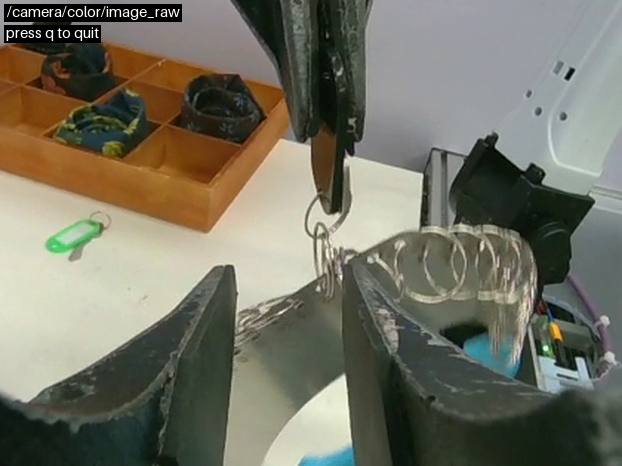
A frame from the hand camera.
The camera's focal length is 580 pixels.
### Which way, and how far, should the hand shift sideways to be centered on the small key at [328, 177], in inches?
That's 0.4 inches to the right.

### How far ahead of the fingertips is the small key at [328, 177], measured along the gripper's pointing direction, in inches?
It's 0.6 inches.

